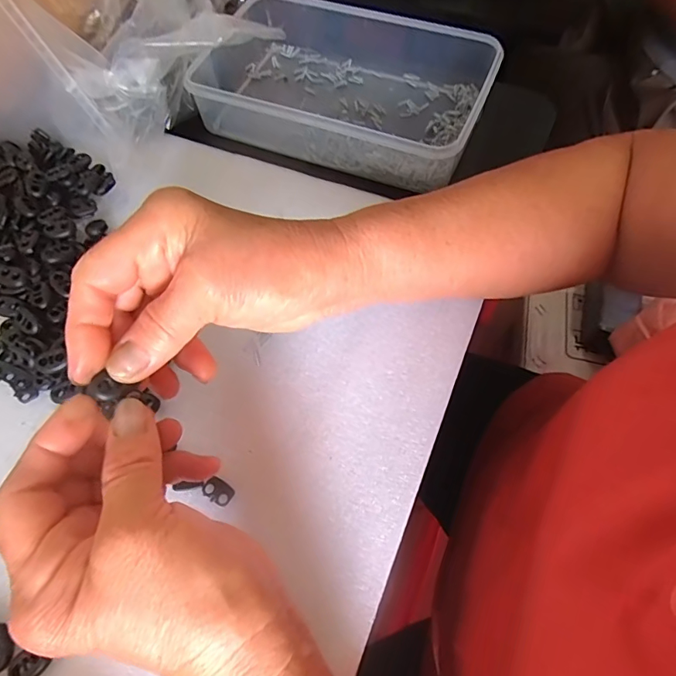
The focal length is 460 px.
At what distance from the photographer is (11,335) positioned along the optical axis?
0.31m

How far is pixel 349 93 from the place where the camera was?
430mm

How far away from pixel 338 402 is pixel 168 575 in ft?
0.48

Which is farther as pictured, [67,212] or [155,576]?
[67,212]

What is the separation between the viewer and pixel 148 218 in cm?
19.9

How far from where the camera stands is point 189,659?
6.56 inches

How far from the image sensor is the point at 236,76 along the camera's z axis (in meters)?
0.45

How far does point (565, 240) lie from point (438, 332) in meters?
0.09

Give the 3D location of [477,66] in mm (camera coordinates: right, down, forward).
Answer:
(125, -244, 416)

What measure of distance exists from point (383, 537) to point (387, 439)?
0.179 ft

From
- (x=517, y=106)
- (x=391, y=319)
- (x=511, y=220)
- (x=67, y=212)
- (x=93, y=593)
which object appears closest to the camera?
(x=93, y=593)

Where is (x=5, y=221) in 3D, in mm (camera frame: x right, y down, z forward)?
(-249, -87, 346)

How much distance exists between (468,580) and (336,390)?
0.16m

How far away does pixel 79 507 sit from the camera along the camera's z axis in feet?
0.66

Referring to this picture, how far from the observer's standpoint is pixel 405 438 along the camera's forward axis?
0.913 ft

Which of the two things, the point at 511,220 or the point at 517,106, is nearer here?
the point at 511,220

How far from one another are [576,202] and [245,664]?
0.28 m

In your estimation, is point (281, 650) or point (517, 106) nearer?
point (281, 650)

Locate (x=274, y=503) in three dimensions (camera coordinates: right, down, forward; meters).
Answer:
(-0.037, 0.095, 0.265)

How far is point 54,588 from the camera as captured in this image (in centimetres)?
16.3

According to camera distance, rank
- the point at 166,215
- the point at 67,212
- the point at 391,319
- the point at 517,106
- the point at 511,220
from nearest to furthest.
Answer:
the point at 166,215, the point at 511,220, the point at 391,319, the point at 67,212, the point at 517,106

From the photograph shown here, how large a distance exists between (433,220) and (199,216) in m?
0.12

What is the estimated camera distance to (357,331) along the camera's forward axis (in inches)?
12.32
